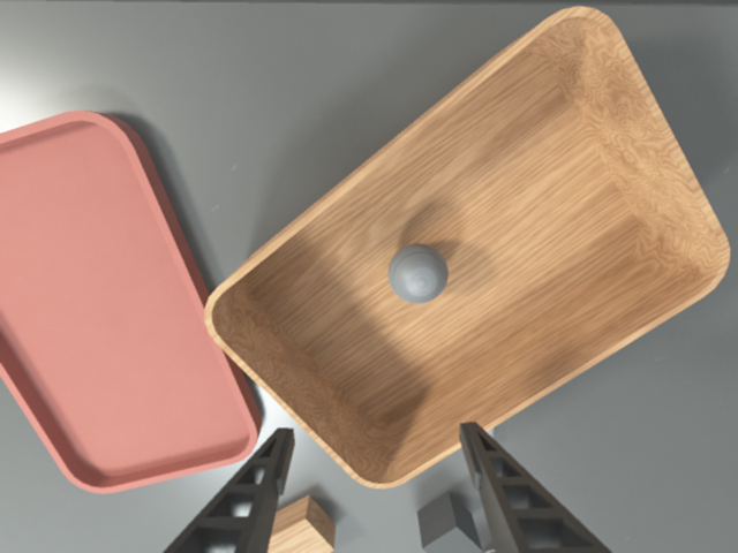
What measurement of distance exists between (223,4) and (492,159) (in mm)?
190

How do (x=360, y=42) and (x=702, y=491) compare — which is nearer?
(x=360, y=42)

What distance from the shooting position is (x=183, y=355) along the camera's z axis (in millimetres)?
305

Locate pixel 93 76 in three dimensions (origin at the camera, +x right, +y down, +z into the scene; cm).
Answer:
(-17.1, -12.4, 24.9)

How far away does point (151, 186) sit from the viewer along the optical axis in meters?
0.26

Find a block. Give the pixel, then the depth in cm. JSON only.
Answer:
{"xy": [447, 527], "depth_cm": 32.3}

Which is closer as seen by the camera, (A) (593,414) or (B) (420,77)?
(B) (420,77)

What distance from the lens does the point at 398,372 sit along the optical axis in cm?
31.1

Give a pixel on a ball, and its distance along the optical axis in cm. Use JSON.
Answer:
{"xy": [418, 273], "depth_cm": 24.6}

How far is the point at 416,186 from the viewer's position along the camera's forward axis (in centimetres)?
26.8

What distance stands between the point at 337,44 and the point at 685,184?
0.21 meters

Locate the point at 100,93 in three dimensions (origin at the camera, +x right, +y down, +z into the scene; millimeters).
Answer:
(-168, -115, 252)

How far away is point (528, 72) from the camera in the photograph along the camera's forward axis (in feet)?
0.81

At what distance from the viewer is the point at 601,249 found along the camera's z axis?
0.927 feet

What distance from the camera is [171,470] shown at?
0.33 metres

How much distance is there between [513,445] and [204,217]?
0.997ft

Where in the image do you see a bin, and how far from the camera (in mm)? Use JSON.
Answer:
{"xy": [521, 240], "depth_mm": 280}

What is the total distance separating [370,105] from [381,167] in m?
0.04

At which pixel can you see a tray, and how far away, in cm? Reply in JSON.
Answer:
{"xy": [110, 312], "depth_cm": 29.4}

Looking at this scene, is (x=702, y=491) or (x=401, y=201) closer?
(x=401, y=201)

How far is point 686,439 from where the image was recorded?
1.106ft
